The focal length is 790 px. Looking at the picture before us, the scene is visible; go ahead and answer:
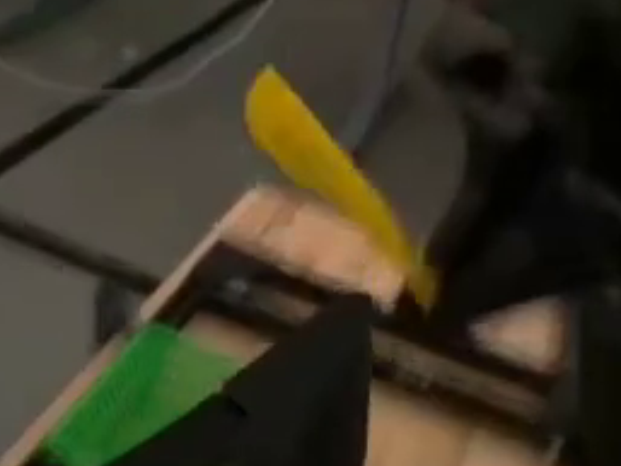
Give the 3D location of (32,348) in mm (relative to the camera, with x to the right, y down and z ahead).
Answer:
(-565, 237, 1710)

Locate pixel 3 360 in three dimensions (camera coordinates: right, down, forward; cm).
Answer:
(-60.8, 25.5, 167.3)

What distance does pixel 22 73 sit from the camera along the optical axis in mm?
2565

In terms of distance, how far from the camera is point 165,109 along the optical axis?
8.266 ft

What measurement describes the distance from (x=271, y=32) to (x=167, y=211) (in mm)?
1201

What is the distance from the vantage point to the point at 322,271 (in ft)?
2.40

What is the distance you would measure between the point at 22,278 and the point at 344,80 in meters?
1.41

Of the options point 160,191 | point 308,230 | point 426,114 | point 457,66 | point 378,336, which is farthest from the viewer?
point 426,114

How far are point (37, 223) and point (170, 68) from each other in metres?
0.90

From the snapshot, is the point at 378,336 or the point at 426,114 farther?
the point at 426,114

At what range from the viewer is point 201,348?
57.5 centimetres

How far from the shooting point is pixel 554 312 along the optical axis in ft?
2.38

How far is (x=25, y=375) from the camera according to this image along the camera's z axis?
1.65 m

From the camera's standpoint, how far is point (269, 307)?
672 mm

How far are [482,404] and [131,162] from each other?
1797 mm

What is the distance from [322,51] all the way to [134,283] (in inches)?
56.30

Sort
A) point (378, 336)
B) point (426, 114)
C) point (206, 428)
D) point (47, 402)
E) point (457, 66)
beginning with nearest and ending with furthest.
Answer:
point (206, 428), point (457, 66), point (378, 336), point (47, 402), point (426, 114)

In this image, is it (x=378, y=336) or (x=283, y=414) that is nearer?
(x=283, y=414)

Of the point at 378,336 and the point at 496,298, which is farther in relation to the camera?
the point at 378,336

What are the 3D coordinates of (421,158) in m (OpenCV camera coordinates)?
(0.361, -0.242, 2.491)

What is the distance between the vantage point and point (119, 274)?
1.93 meters

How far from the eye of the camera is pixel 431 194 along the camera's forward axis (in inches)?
92.15

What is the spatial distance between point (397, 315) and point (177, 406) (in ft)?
0.68
